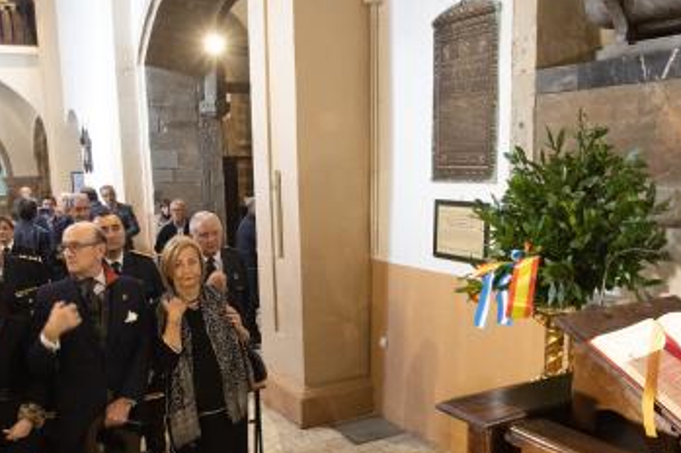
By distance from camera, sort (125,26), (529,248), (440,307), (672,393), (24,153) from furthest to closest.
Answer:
(24,153) → (125,26) → (440,307) → (529,248) → (672,393)

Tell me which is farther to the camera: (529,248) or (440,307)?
(440,307)

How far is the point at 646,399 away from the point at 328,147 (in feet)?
14.2

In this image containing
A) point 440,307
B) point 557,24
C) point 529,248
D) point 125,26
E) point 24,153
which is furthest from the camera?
point 24,153

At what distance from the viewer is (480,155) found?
4.67m

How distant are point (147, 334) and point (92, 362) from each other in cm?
29

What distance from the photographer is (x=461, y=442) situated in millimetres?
4886

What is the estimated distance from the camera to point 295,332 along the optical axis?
18.9 ft

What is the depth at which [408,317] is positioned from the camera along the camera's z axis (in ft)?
17.8

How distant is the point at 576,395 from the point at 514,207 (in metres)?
1.73

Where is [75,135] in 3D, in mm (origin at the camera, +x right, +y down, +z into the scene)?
(-4912, -1616, 14104)

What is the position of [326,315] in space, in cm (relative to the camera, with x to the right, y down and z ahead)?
(-10, 72, 569)

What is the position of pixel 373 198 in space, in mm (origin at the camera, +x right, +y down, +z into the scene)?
(276, -205, 5777)

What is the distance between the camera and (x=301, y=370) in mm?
5660

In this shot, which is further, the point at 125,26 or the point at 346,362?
the point at 125,26

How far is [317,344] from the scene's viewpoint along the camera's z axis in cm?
567

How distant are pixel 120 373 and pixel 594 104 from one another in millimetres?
2785

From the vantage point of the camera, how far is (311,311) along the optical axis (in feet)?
18.5

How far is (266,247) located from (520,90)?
2.62m

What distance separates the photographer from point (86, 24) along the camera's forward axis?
12212 millimetres

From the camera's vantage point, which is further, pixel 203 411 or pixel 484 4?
pixel 484 4

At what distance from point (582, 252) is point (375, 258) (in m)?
2.71

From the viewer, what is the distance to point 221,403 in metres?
3.54
